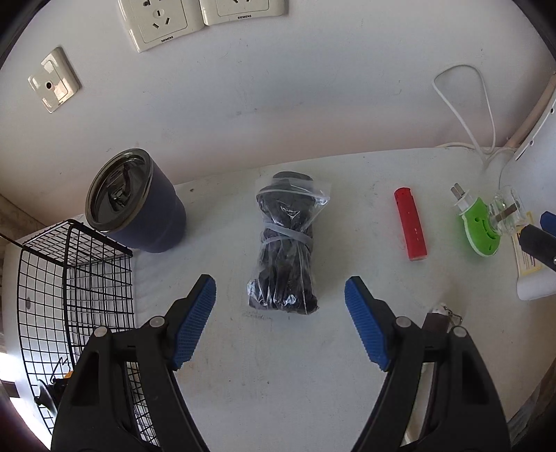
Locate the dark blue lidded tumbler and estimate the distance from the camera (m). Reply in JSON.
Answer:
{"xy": [139, 205], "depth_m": 0.123}

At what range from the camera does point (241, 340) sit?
162 millimetres

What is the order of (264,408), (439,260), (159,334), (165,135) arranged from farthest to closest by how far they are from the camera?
(165,135)
(439,260)
(264,408)
(159,334)

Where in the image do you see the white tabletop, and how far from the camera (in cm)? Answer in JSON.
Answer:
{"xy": [243, 382], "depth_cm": 14.7}

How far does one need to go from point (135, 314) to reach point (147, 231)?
104 millimetres

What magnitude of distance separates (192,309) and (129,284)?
15.9 cm

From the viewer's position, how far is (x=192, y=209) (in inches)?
8.36

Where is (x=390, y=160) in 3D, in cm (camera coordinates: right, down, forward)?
(13.4, -7.8, 22.2)

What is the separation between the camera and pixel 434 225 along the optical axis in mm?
187

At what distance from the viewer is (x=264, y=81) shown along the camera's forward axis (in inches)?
8.93

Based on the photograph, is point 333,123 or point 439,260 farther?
point 333,123

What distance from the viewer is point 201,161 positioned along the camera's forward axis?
34.0cm

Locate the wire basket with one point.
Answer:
[70, 278]

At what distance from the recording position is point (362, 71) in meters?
0.216

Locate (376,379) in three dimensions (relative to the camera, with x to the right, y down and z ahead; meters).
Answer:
(0.087, 0.137, 0.138)

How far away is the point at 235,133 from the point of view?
0.301m

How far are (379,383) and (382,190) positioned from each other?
19.2 centimetres

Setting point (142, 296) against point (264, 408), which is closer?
point (264, 408)

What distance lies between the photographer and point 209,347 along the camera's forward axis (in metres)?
0.160

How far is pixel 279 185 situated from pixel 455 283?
208 mm
